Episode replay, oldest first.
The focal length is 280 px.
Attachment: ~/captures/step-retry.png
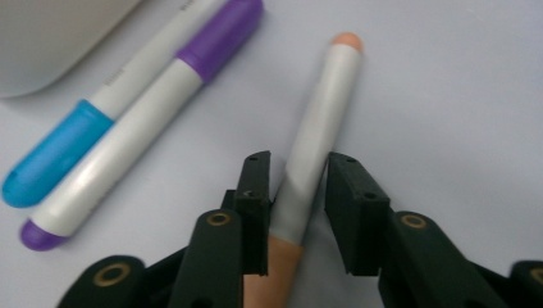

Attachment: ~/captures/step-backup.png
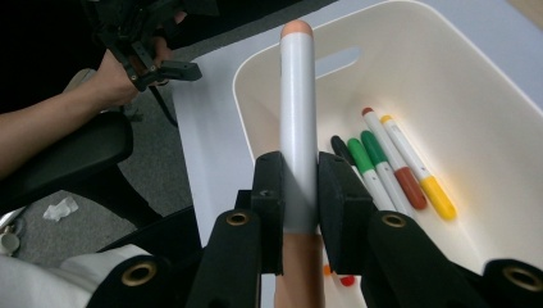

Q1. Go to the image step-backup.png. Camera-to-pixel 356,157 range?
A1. 31.8 cm

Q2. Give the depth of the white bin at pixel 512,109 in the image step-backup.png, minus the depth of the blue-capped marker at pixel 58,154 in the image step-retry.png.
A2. 8.4 cm

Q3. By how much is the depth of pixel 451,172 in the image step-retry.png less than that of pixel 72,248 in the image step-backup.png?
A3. 102.4 cm

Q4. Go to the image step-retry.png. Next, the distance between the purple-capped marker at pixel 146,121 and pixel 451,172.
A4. 12.4 cm

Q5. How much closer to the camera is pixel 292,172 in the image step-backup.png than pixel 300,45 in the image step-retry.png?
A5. 2.6 cm

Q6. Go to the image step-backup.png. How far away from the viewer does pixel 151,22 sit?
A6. 32.5 cm

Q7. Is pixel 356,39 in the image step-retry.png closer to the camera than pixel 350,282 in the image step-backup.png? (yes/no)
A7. Yes

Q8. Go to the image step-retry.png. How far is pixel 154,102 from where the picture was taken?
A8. 11.1 cm

